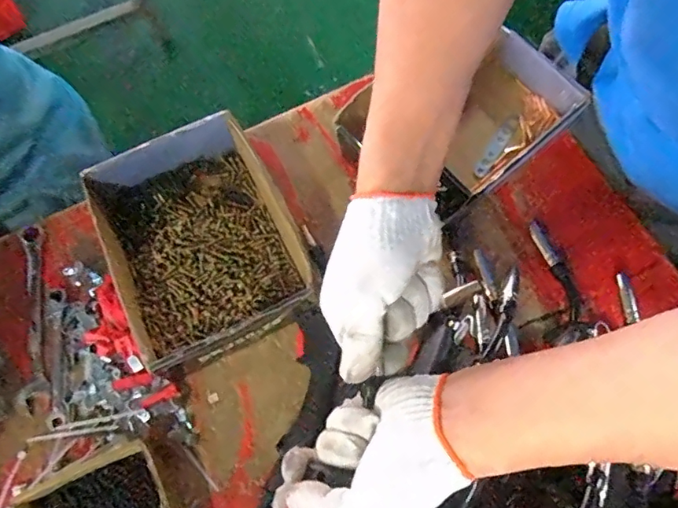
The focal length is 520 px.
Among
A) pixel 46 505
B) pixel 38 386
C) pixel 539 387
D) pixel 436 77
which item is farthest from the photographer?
pixel 38 386

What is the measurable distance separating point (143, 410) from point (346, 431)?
281 mm

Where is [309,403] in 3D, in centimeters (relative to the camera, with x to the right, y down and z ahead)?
(-3.1, 15.5, 54.3)

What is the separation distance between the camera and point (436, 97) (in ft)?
1.189

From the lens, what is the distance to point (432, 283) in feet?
1.300

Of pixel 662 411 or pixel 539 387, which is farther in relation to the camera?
pixel 539 387

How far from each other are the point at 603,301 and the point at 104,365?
1.789ft

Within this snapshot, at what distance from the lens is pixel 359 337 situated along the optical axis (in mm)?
363

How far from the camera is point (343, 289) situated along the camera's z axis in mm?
378

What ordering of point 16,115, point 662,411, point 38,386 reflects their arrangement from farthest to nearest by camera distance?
1. point 16,115
2. point 38,386
3. point 662,411

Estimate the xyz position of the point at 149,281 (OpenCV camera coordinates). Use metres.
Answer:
(-0.212, 0.031, 0.586)

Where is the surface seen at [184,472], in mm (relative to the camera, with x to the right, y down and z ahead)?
(-156, 220, 526)

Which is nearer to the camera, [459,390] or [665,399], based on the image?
[665,399]

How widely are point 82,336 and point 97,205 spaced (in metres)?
0.146

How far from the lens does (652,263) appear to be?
1.940 ft

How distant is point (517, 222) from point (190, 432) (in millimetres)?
432

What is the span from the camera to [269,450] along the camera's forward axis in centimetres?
53.5

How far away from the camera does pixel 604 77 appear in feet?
1.750

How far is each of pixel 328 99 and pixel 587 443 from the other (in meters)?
0.509

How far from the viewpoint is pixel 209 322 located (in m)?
0.557

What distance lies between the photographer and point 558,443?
30.2cm

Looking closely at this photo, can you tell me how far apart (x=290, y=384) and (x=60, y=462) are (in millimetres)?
251

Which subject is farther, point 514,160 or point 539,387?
point 514,160
